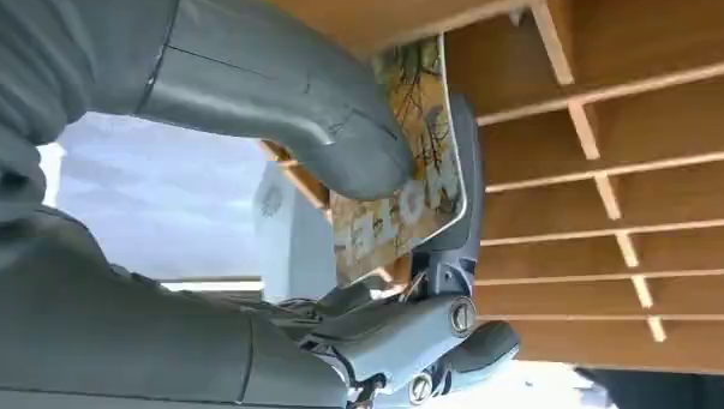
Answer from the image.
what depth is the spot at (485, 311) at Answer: Its depth is about 23.7 cm.
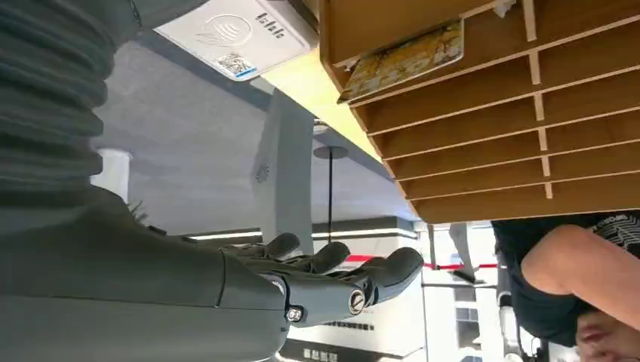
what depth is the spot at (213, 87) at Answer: Its depth is about 173.0 cm.
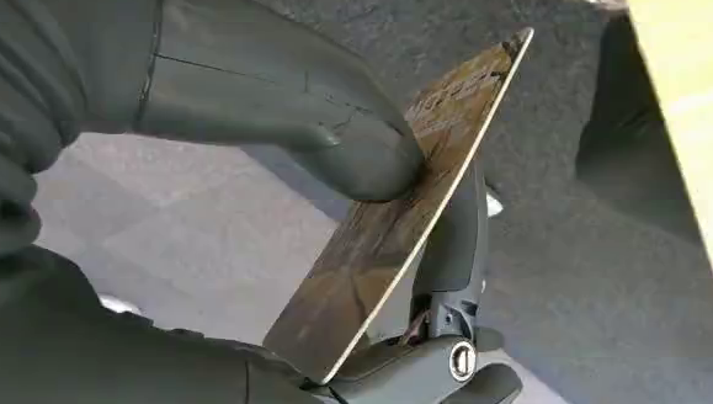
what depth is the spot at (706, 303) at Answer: Its depth is about 180.6 cm.
